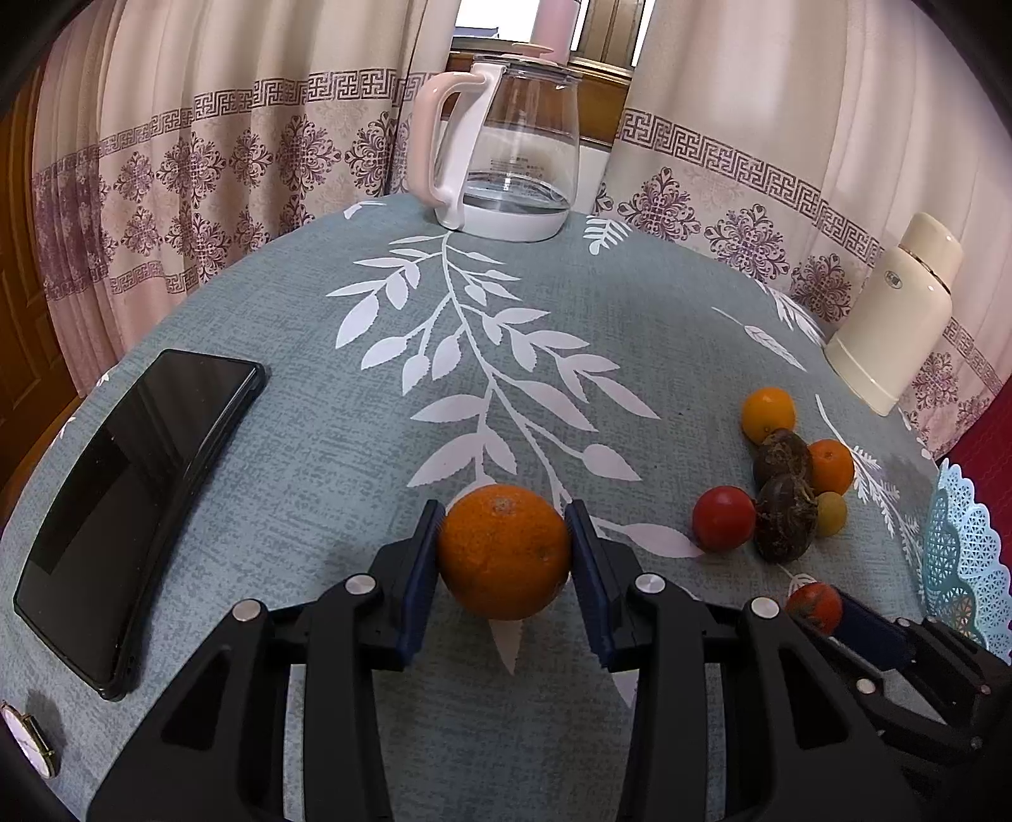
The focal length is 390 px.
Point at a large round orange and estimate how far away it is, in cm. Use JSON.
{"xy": [504, 543], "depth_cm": 9.5}
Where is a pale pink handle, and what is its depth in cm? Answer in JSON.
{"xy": [430, 101], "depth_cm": 22.9}
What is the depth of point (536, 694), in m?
0.10
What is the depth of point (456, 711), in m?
0.09
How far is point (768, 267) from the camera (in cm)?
46.7
